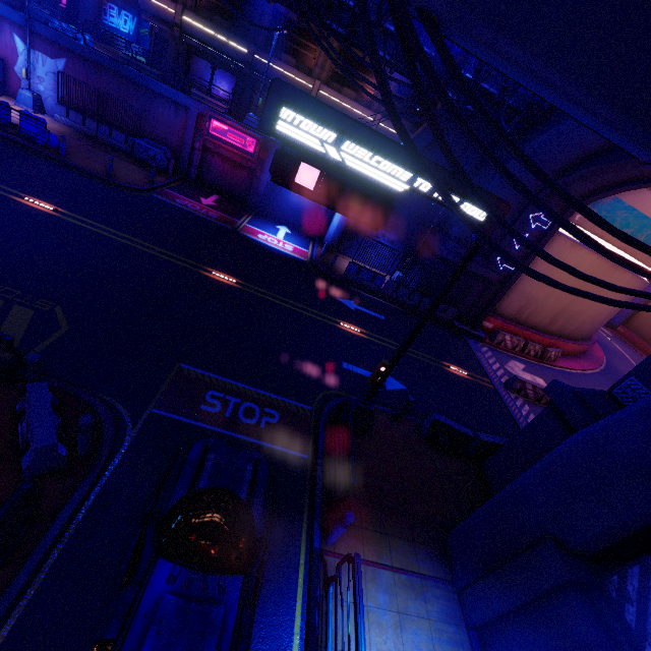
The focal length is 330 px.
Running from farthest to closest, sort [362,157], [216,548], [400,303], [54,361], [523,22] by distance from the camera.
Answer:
[400,303] > [54,361] > [362,157] > [216,548] > [523,22]

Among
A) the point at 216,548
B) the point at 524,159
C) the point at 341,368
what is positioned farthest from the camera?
the point at 341,368

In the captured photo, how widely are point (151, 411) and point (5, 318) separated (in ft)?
14.8

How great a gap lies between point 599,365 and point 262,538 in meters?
35.3

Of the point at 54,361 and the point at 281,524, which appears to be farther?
the point at 54,361

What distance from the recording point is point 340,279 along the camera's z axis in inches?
771

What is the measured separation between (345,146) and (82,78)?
2369cm

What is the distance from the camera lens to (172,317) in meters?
10.9

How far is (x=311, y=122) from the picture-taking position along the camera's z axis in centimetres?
616

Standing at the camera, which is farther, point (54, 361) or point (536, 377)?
point (536, 377)

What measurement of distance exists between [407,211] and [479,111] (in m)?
19.1

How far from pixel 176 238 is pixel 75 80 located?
46.3ft

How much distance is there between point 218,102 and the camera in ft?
68.1

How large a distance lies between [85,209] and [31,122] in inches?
292

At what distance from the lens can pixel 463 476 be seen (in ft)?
34.2

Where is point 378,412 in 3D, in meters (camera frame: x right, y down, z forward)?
(1.84, 2.99, 11.20)

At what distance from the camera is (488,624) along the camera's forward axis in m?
6.57

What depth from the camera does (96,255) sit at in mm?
11852

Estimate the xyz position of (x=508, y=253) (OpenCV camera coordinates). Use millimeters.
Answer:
(2693, -1058, 4801)

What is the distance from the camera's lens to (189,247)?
50.1 ft

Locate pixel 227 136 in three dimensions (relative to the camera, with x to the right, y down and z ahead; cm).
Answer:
(-638, -1225, 2114)

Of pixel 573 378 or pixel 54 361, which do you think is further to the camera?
pixel 573 378

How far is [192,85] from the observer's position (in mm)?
25188
